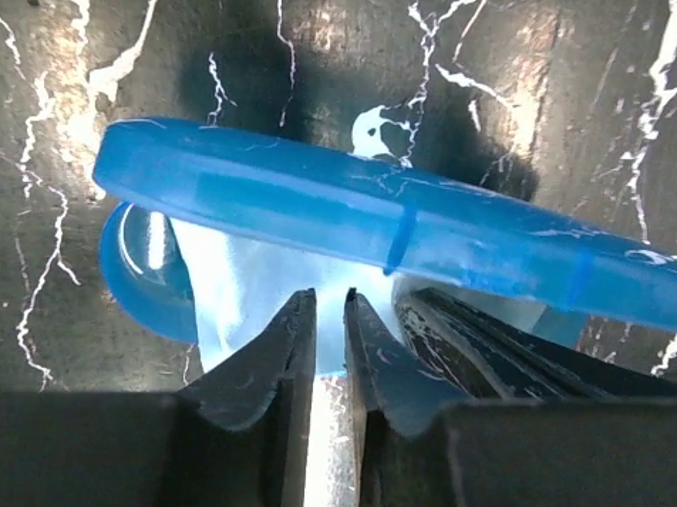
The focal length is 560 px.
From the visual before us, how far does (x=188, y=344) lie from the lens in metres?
0.201

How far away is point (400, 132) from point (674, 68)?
97 mm

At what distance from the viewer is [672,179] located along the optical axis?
8.00 inches

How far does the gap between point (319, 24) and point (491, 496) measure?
147 mm

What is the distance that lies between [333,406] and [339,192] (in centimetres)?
14.0

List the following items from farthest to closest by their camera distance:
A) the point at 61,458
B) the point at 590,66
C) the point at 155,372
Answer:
the point at 155,372 > the point at 590,66 > the point at 61,458

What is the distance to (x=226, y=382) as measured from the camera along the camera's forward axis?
8.6 centimetres

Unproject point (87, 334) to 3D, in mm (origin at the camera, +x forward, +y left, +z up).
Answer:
(192, 87, -28)

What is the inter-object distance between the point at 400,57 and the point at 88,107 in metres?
0.093

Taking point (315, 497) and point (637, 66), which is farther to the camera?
point (315, 497)

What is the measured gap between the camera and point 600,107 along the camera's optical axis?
185 mm

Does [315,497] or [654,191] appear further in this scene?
[315,497]

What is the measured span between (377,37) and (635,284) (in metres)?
0.098

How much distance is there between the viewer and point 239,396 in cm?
8.0

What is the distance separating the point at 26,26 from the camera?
14.6 centimetres

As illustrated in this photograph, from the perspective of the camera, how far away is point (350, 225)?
0.353ft

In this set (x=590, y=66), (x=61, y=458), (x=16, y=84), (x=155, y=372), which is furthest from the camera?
(x=155, y=372)

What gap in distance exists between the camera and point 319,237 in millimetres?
107

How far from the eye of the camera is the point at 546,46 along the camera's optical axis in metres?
0.173

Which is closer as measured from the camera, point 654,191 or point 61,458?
point 61,458

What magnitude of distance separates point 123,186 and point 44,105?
0.076 meters

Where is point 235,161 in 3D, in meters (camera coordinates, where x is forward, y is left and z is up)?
(0.102, 0.019, 0.017)

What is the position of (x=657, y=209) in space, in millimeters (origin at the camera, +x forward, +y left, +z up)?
(208, -121, 17)
